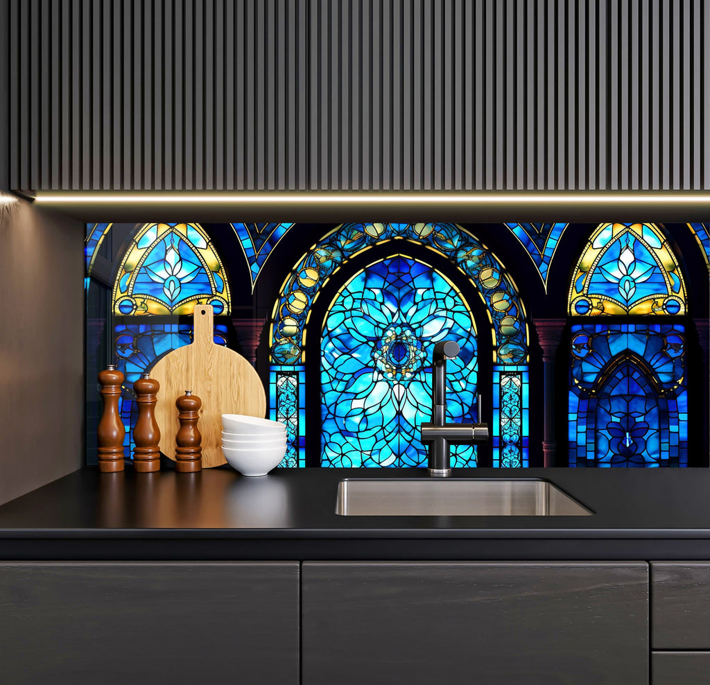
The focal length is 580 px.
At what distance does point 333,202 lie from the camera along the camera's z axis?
1.50 metres

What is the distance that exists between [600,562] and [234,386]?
43.1 inches

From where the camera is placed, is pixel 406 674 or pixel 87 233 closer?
pixel 406 674

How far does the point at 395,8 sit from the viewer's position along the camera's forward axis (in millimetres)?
1390

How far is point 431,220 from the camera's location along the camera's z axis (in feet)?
5.61

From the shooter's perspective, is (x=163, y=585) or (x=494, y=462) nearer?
(x=163, y=585)

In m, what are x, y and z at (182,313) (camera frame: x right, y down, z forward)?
(-0.55, -0.09, 1.83)

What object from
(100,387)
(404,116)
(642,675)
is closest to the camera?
(642,675)

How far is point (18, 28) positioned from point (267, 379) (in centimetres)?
112

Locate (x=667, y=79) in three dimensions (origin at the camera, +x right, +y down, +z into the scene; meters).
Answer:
(0.75, -0.63, 1.38)

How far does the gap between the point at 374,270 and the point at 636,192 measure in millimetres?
798

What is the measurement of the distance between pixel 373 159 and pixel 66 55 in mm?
776

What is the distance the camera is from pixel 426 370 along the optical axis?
6.10 feet

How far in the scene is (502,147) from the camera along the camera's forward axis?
1.38 meters

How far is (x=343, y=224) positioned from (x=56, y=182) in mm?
842

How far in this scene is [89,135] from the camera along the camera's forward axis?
54.3 inches

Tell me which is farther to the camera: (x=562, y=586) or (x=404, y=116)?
(x=404, y=116)

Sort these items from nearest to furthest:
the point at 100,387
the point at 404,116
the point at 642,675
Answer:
the point at 642,675
the point at 404,116
the point at 100,387

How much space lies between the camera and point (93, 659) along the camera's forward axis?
1.08 metres

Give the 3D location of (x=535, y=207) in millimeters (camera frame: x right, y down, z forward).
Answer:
(492, -367, 1568)

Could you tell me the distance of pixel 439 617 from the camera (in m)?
1.08

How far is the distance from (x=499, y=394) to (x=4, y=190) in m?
1.48

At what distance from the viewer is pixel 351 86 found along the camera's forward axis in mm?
1390
